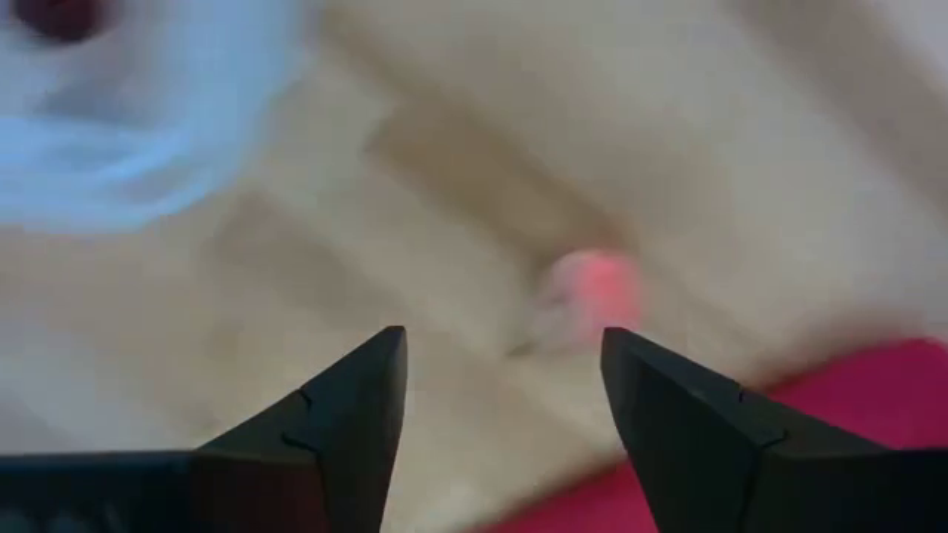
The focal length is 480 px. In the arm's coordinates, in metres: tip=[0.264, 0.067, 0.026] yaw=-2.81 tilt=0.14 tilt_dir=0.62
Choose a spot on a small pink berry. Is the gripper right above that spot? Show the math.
Small pink berry: pixel (594, 289)
Where the gripper would land: (526, 279)
Gap right in the image: about 0.020 m
Gap up in the image: about -0.003 m
Image right, in the arm's axes = (cos(yaw), sin(yaw)) = (cos(-2.81), sin(-2.81)) = (-0.946, -0.326)
Image up, in the arm's axes = (-sin(yaw), cos(yaw)) = (0.326, -0.946)
Move = gap right * image right + gap up * image up = 0.020 * (-0.946, -0.326) + (-0.003) * (0.326, -0.946) = (-0.020, -0.004) m
Goal = tip + move = (0.264, 0.067) + (-0.020, -0.004) = (0.244, 0.063) m
Distance to move = sqrt((-0.020)^2 + (-0.004)^2) = 0.02040 m
Lined up (within 0.02 m)? 0.02040 >= 0.02, so no
